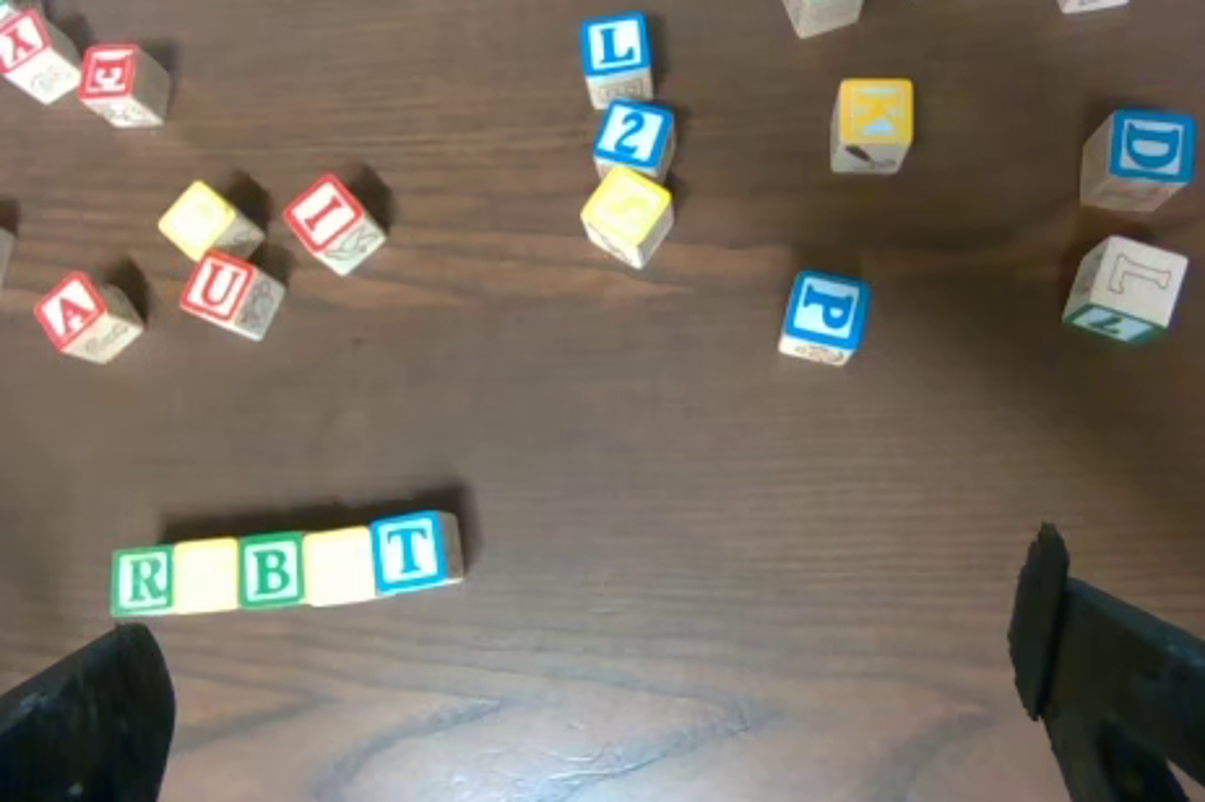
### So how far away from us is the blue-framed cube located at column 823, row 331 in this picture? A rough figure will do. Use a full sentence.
The blue-framed cube located at column 823, row 331 appears at a camera distance of 34 cm.

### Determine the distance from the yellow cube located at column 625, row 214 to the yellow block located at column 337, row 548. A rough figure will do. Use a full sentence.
The 3D distance between the yellow cube located at column 625, row 214 and the yellow block located at column 337, row 548 comes to 19 cm.

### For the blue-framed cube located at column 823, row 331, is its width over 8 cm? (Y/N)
N

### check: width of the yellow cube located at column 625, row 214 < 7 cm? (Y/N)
Y

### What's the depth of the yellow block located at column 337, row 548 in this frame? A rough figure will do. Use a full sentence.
In camera coordinates, the yellow block located at column 337, row 548 has a depth of 36 cm.

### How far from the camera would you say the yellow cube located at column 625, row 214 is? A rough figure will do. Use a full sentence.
The yellow cube located at column 625, row 214 has a depth from the camera of 37 cm.

